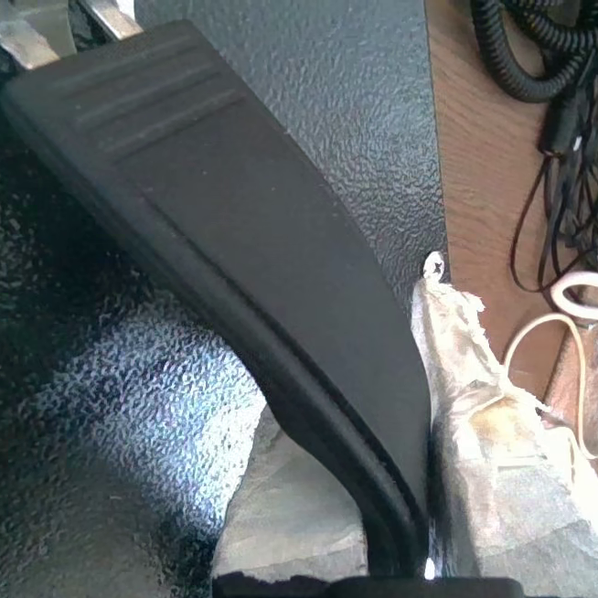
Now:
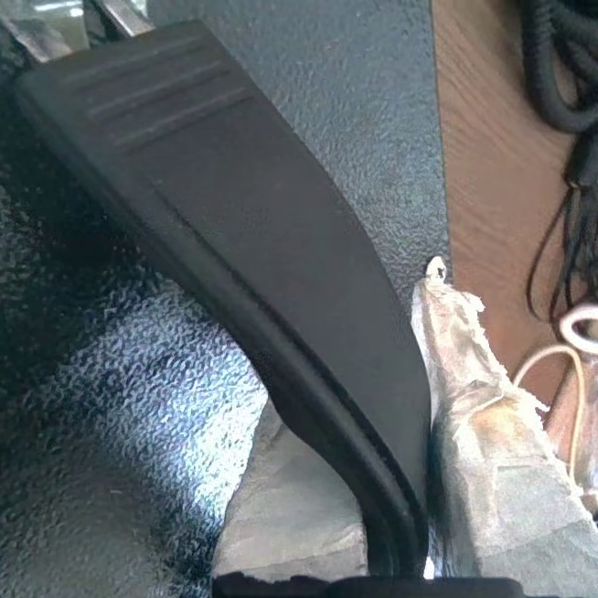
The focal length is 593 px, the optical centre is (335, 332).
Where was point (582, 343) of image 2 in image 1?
[577, 309]
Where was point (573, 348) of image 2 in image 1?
[568, 315]
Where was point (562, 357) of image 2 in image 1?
[557, 325]
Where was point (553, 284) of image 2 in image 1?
[539, 254]
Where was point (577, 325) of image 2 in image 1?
[569, 292]
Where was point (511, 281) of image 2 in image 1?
[493, 255]
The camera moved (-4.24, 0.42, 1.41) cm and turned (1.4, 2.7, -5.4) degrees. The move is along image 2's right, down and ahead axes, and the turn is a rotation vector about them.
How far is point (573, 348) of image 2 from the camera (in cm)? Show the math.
Same point in image 1: (568, 315)
Lens distortion: small
Without the rotation = (568, 315) rotated by (-1.4, -2.7, 5.4) degrees = (536, 350)
Parallax in x = 536 - 573 = -37 px
Pixels from centre = 536 - 335 = 201 px
Depth = (focal length * move right - pixels from centre * move ahead) / parallax = (593 * (-4.24) - 201 * 1.41) / (-37) = (-2514.32 - 283.41) / (-37) = -2797.73 / (-37) = 75.6 cm
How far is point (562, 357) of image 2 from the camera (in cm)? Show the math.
Same point in image 1: (557, 325)
Lens distortion: small
Without the rotation = (557, 325) rotated by (-1.4, -2.7, 5.4) degrees = (525, 359)
Parallax in x = 525 - 562 = -37 px
Pixels from centre = 525 - 335 = 190 px
Depth = (focal length * move right - pixels from centre * move ahead) / parallax = (593 * (-4.24) - 190 * 1.41) / (-37) = (-2514.32 - 267.9) / (-37) = -2782.22 / (-37) = 75.2 cm
